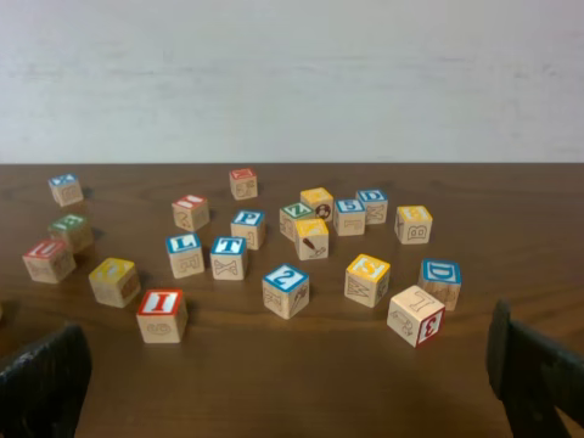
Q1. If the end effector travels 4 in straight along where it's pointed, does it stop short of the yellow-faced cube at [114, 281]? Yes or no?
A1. yes

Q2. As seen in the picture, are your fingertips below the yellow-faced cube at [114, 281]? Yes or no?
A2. Yes.

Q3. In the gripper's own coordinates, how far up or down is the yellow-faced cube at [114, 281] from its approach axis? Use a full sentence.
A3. The gripper's vertical error to the yellow-faced cube at [114, 281], expressed in its own frame, is 11.9 cm down.

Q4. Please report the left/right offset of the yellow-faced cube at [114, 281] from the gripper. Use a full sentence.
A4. The left/right gap between the gripper fingers and the yellow-faced cube at [114, 281] measures 14.8 cm to the left.

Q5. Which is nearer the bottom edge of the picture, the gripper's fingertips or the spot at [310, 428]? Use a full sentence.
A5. The spot at [310, 428] is closer to the bottom edge than the gripper's fingertips.

